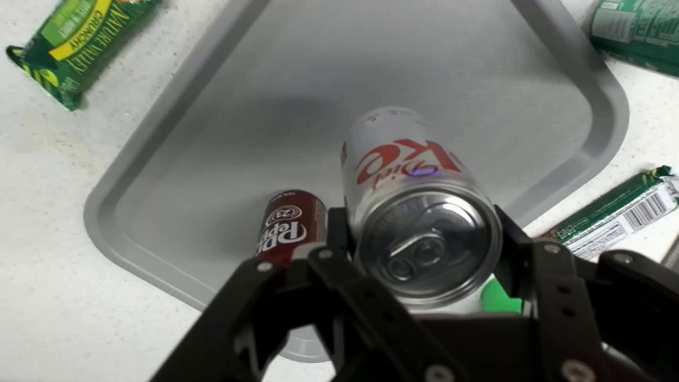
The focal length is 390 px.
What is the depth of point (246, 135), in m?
0.322
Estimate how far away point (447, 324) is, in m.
0.092
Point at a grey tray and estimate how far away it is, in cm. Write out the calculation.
Pixel: (489, 64)
Edges: (97, 185), (596, 55)
Size in the image = √((596 − 97)² + (185 − 55)²) = 516 px
True size ≈ 40.5 cm
Depth = focal length × true size ÷ size in the image = 390 × 40.5 ÷ 516 = 30.6 cm
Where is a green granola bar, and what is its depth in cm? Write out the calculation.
Pixel: (642, 199)
Edges: (603, 195), (628, 235)
Size in the image = √((628 − 603)² + (235 − 195)²) = 47 px
True size ≈ 4.1 cm
Depth = focal length × true size ÷ size in the image = 390 × 4.1 ÷ 47 = 34.0 cm
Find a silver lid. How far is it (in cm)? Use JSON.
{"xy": [430, 243], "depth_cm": 14.4}
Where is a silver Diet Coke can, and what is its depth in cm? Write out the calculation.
Pixel: (423, 218)
Edges: (356, 251), (465, 168)
Size in the image = √((465 − 356)² + (251 − 168)²) = 137 px
True size ≈ 5.3 cm
Depth = focal length × true size ÷ size in the image = 390 × 5.3 ÷ 137 = 15.1 cm
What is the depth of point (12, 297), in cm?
41.1
